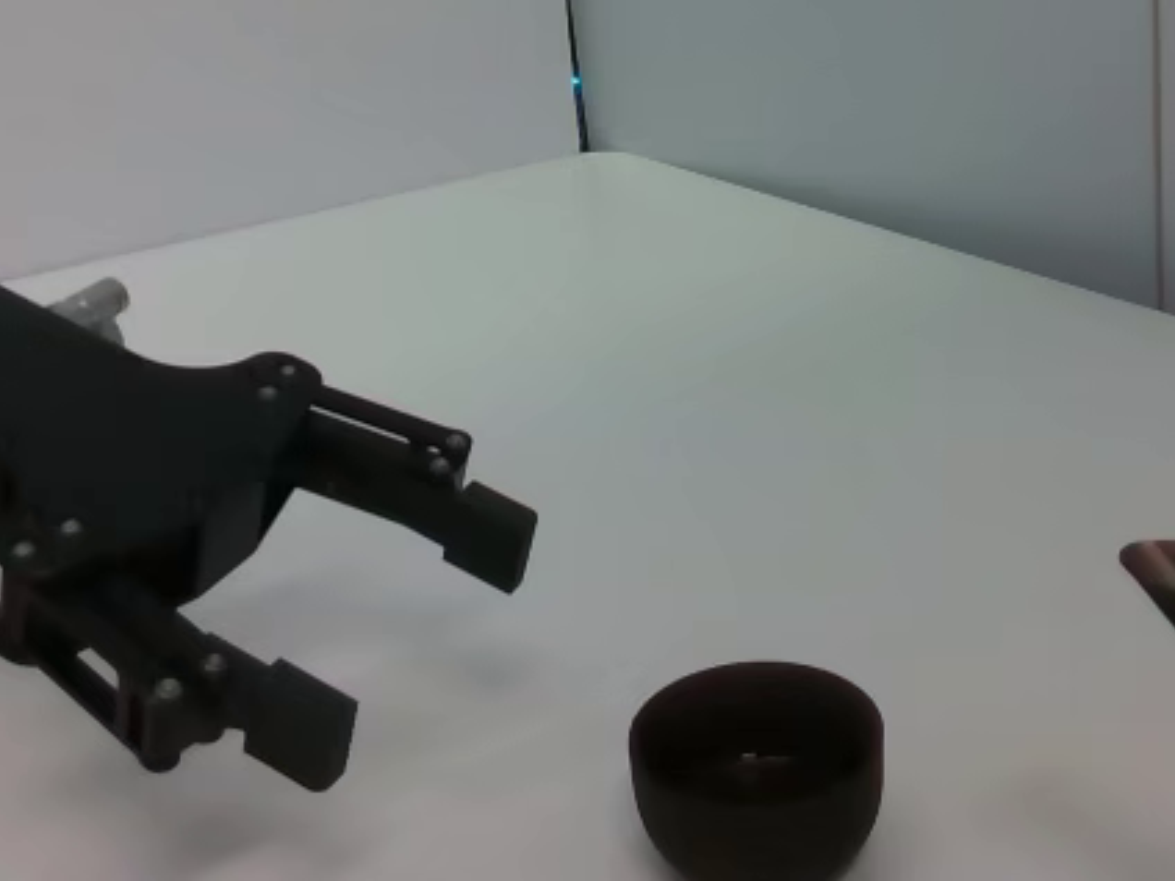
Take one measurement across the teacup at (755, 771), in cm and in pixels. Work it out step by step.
True size ≈ 4.9 cm
Opposite edges: (633, 771), (882, 771)
Size in pixels = 882 − 633 = 249 px
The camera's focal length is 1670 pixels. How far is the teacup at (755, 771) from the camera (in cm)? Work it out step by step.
Distance from the camera = focal length × true size / size in pixels = 1670 × 4.9 / 249 = 32.9 cm
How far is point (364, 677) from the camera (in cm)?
42.3
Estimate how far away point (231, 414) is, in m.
0.353
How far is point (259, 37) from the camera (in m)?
0.839
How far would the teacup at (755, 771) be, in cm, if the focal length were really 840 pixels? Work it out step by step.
Distance from the camera = focal length × true size / size in pixels = 840 × 4.9 / 249 = 16.5 cm
